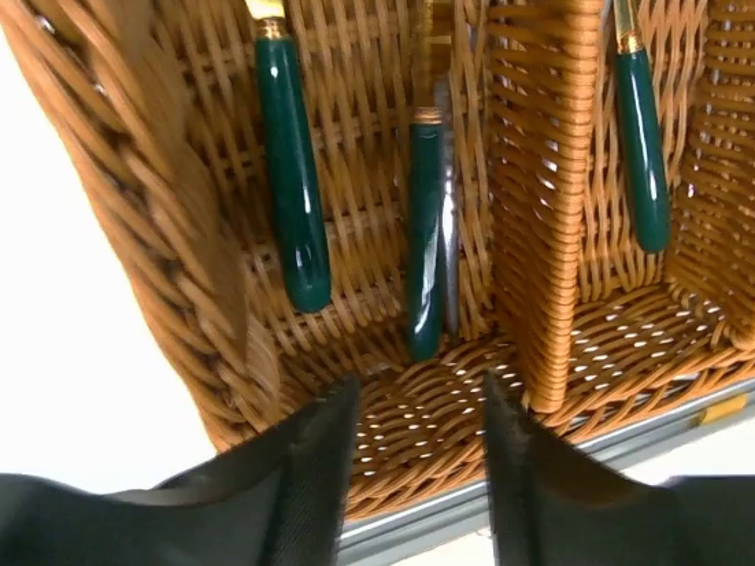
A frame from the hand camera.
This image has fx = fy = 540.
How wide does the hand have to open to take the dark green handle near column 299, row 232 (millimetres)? The dark green handle near column 299, row 232: about 13 mm.
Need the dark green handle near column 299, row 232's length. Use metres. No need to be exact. Roughly 0.08 m at its longest.
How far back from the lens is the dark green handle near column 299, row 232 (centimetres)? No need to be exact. About 16 cm from the camera.
